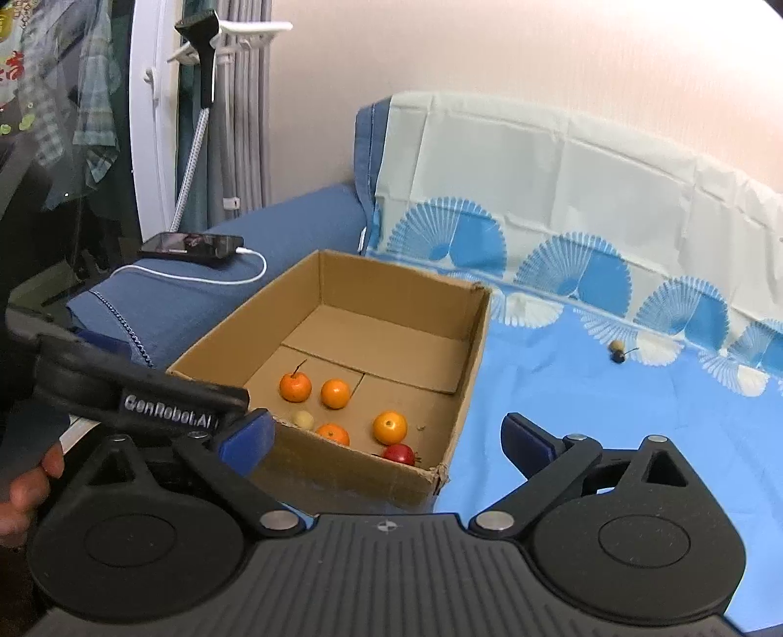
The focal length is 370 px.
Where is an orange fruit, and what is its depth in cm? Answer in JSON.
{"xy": [390, 425], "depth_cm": 37.8}
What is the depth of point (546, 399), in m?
0.512
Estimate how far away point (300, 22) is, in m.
0.812
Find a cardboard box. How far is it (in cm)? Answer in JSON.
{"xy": [403, 334], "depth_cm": 58.1}
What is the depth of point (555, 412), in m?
0.487
